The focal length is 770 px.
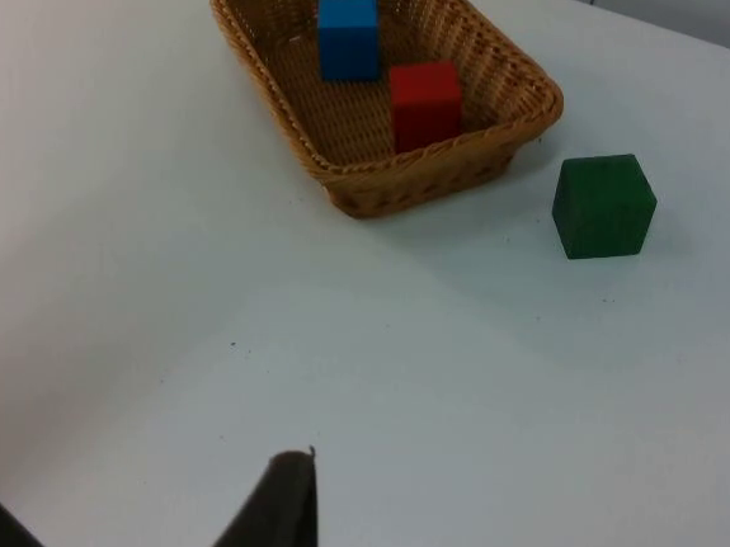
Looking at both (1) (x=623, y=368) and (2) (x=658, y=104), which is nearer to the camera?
(1) (x=623, y=368)

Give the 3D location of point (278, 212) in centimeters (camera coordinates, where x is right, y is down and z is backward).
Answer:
(-6.5, -4.6, -58.0)

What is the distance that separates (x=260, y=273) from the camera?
1.763 ft

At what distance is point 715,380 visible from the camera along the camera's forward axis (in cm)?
46.8

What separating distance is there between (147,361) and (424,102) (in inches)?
10.50

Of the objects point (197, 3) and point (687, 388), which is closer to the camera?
point (687, 388)

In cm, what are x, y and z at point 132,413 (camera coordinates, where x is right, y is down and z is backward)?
(-14.0, 8.4, -46.3)

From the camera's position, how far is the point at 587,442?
44.1cm

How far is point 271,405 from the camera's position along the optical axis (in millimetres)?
463

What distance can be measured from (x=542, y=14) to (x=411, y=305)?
388 millimetres

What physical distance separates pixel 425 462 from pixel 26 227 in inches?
13.74

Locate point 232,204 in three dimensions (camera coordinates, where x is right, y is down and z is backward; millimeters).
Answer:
(-100, -52, -587)

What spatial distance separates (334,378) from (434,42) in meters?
0.35

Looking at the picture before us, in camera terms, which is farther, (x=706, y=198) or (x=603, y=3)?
(x=603, y=3)

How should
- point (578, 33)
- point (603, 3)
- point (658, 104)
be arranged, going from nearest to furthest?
point (658, 104) < point (578, 33) < point (603, 3)

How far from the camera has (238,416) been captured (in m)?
0.46

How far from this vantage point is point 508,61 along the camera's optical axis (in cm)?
59.8

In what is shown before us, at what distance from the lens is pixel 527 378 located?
0.47 metres

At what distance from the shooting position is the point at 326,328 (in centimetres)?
50.3

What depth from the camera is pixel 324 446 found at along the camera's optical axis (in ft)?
1.46

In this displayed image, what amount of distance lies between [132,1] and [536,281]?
0.53 meters

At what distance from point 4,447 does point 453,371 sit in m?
0.27

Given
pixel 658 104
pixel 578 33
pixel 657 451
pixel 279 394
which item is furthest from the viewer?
pixel 578 33
